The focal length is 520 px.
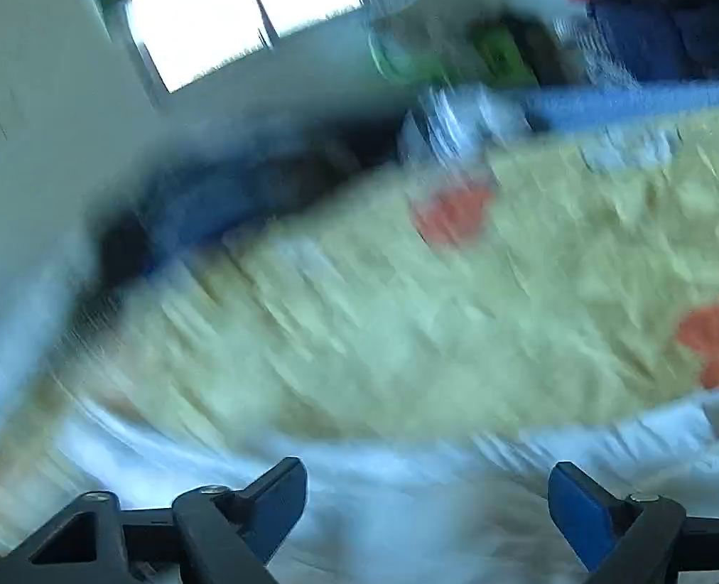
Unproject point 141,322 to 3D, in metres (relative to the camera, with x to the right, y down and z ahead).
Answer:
(-0.243, 0.030, 0.552)

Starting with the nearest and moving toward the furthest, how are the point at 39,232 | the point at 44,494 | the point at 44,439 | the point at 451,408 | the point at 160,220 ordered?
the point at 451,408, the point at 44,494, the point at 44,439, the point at 160,220, the point at 39,232

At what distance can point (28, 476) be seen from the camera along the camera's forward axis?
433 millimetres

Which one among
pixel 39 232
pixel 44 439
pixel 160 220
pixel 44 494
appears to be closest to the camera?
pixel 44 494

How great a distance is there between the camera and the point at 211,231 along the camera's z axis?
675 mm

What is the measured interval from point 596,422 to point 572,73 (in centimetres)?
230.8

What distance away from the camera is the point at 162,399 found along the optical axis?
1.375 feet

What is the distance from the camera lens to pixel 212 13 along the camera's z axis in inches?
75.92

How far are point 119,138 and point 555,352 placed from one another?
1.997 meters

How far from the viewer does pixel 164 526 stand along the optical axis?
8.0 centimetres

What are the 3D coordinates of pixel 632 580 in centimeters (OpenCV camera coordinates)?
(3.6, 3.9, 5.7)

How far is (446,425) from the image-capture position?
26.0cm

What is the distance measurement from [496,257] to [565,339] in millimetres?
119

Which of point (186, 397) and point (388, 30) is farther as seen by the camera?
point (388, 30)

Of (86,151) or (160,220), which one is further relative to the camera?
(86,151)

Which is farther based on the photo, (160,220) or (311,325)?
(160,220)

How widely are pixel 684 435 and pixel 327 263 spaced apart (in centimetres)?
37.4

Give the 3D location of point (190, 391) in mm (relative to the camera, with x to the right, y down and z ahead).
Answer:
(-138, 77, 407)

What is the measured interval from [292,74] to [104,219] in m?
1.429

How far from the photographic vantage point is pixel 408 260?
0.435 meters

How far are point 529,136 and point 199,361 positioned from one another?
51.5 centimetres

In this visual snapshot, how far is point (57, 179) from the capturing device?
1.753 meters

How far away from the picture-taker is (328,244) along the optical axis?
20.99 inches
